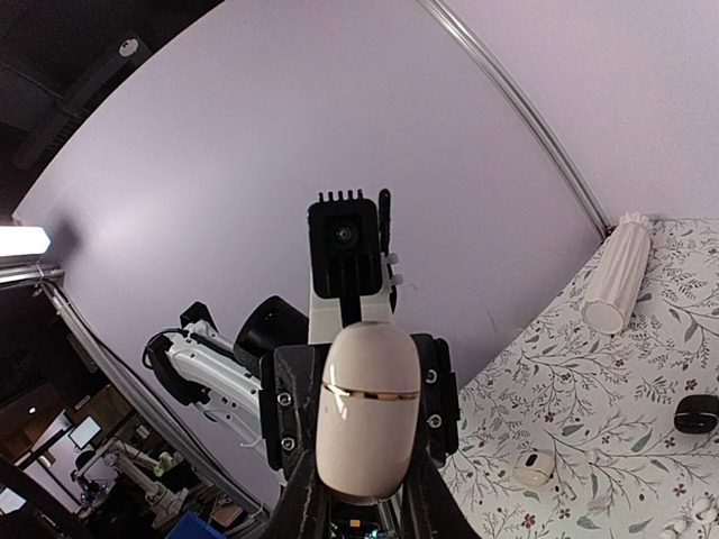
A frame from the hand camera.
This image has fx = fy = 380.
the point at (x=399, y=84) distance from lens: 71.6 cm.
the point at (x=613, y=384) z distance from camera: 42.2 cm.
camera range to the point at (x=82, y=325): 65.3 cm.
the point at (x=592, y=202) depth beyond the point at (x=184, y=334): 35.7 cm.
